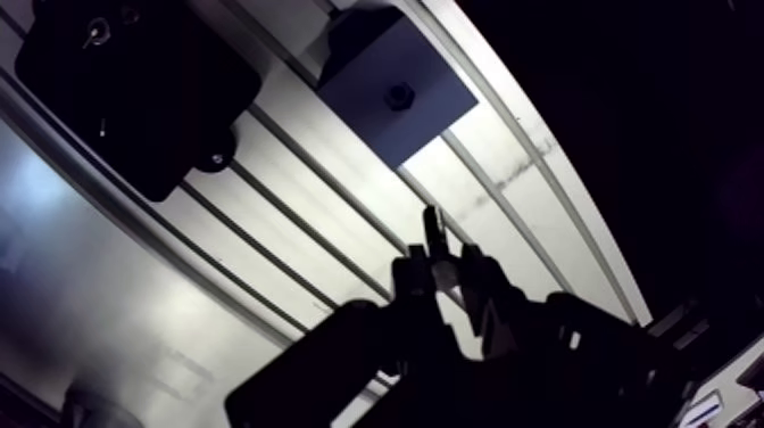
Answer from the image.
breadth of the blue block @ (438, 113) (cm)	7.3
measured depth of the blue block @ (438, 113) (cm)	27.0
